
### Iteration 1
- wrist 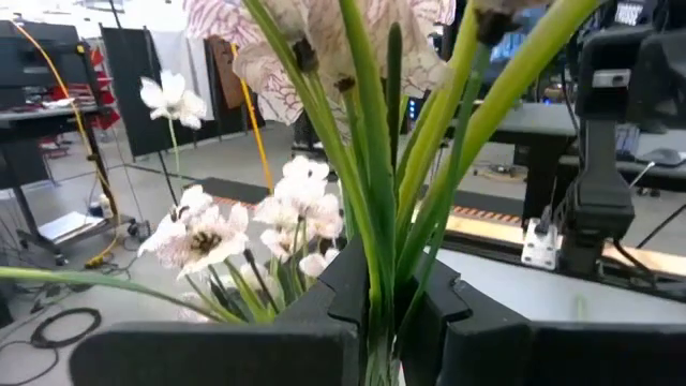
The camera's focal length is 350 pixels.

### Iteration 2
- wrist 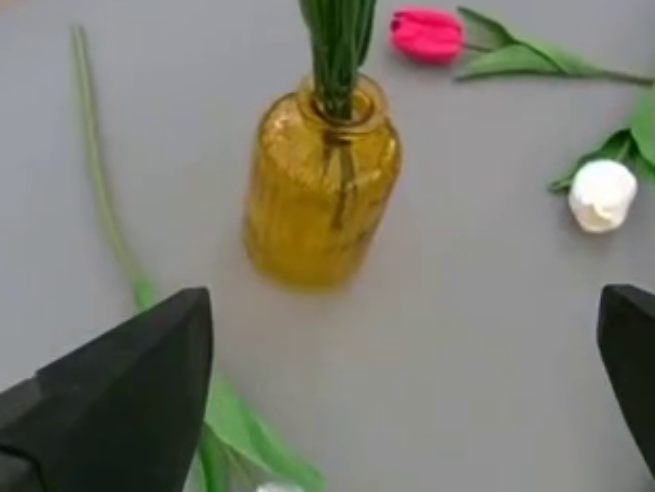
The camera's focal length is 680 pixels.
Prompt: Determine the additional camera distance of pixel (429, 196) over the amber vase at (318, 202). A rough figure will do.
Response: 0.1 metres.

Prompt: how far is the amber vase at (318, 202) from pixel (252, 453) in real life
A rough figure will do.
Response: 0.1 metres.

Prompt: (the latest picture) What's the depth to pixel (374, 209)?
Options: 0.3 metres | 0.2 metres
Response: 0.3 metres

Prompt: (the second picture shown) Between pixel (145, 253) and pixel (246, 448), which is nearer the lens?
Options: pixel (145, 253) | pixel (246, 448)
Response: pixel (246, 448)

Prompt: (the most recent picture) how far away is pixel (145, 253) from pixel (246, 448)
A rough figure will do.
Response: 0.1 metres.

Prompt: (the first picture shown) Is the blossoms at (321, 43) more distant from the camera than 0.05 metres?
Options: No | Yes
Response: Yes

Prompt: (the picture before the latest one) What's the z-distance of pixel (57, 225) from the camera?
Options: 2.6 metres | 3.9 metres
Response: 2.6 metres

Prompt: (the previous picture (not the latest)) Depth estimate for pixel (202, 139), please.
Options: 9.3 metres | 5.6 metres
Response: 5.6 metres

